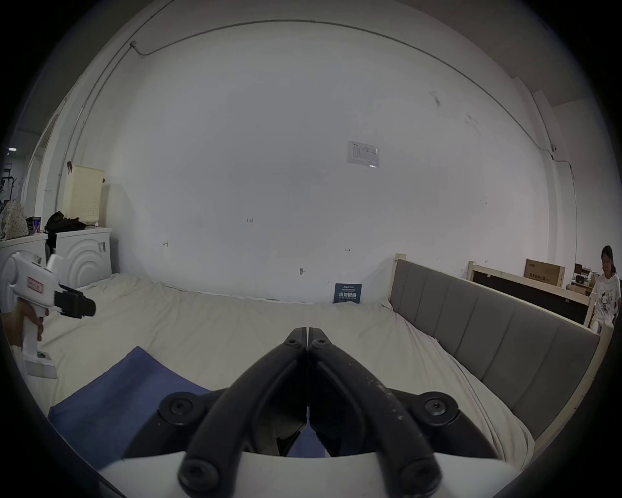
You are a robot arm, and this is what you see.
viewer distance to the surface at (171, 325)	57.1 cm.
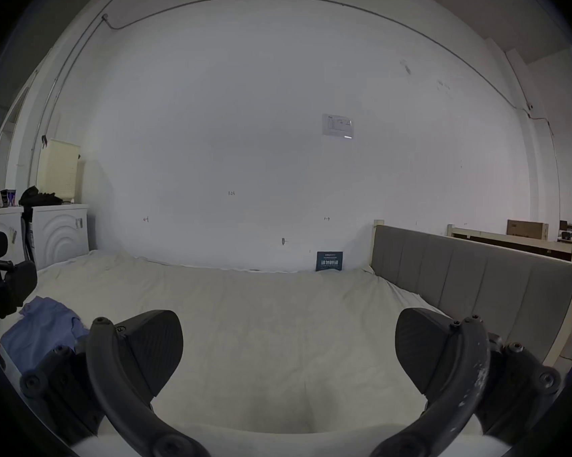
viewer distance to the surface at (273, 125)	112.2 cm.
